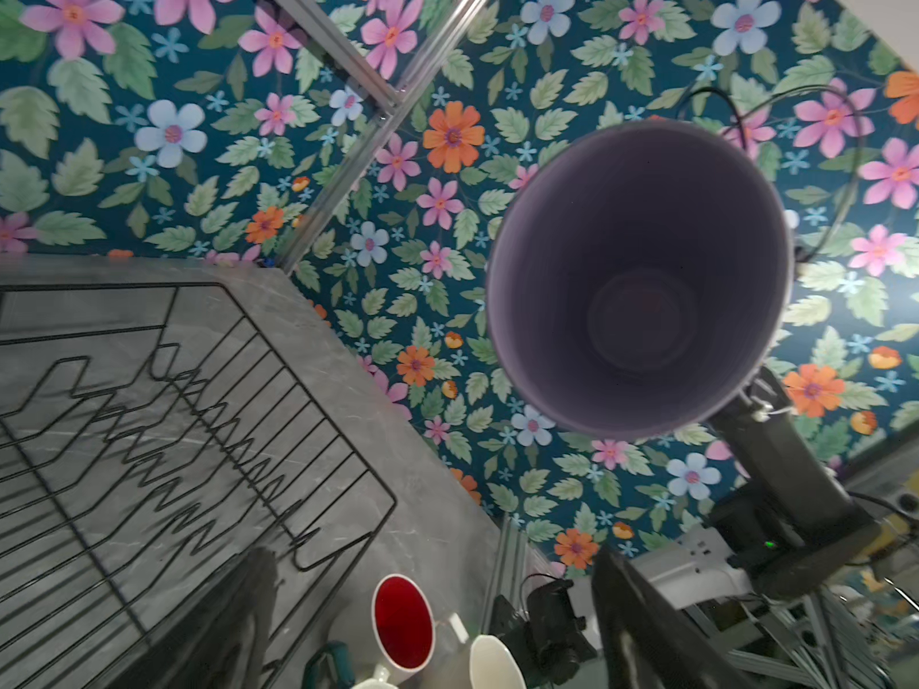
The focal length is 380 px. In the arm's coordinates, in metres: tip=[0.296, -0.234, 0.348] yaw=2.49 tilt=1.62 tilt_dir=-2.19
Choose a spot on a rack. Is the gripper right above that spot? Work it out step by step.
Rack: pixel (123, 446)
Where the gripper would land: below the picture
Gap right in the picture ≈ -0.135 m
Gap up in the picture ≈ 0.255 m
Picture right, in the arm's axes = (cos(yaw), sin(yaw)) = (cos(2.49), sin(2.49)) = (-0.795, 0.606)
Picture up, in the arm's axes = (-sin(yaw), cos(yaw)) = (-0.606, -0.795)
Move = gap right * picture right + gap up * picture up = -0.135 * (-0.795, 0.606) + 0.255 * (-0.606, -0.795) = (-0.047, -0.285) m
Goal = tip + move = (0.296, -0.234) + (-0.047, -0.285) = (0.249, -0.519) m
Length of the move = sqrt((-0.047)^2 + (-0.285)^2) = 0.289 m
Lined up (within 0.02 m)? 0.289 >= 0.02, so no
